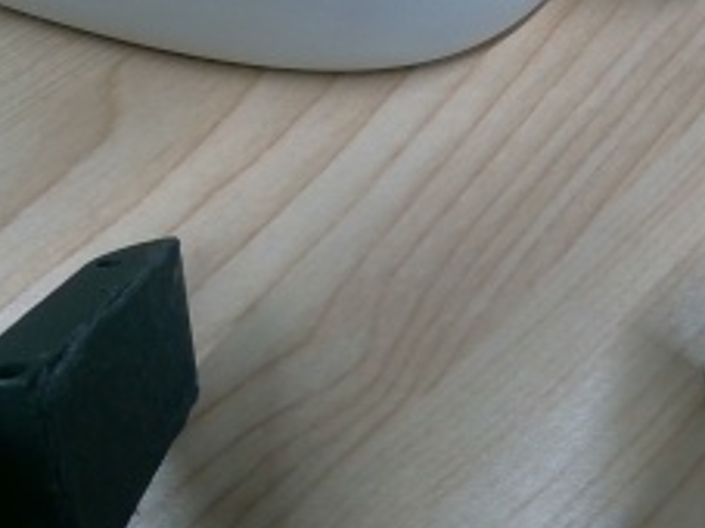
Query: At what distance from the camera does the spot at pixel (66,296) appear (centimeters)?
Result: 7.8cm.
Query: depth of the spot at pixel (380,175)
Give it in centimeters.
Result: 11.8cm.
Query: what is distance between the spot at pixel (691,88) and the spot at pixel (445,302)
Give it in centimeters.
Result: 6.5cm.
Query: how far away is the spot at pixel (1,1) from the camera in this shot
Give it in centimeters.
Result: 13.7cm.
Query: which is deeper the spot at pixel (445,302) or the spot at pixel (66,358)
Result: The spot at pixel (445,302).
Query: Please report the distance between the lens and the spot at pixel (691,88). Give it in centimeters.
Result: 12.3cm.
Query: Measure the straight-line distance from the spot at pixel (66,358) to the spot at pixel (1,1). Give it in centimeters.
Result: 10.0cm.
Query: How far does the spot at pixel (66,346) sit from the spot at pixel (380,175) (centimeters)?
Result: 6.4cm.
